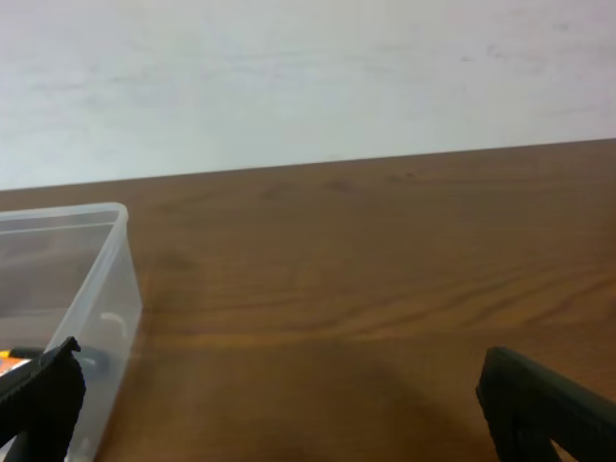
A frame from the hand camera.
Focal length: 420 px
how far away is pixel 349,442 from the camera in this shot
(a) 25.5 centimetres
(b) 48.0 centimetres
(a)
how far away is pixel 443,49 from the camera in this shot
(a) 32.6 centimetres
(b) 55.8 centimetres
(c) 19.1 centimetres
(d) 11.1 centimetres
(b)
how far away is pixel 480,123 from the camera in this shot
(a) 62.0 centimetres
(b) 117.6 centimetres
(a)
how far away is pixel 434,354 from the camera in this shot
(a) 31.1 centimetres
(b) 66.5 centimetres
(a)
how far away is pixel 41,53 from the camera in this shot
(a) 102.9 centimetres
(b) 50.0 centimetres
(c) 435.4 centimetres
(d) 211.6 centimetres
(b)
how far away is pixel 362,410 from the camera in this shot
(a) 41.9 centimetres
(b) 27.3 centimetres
(b)
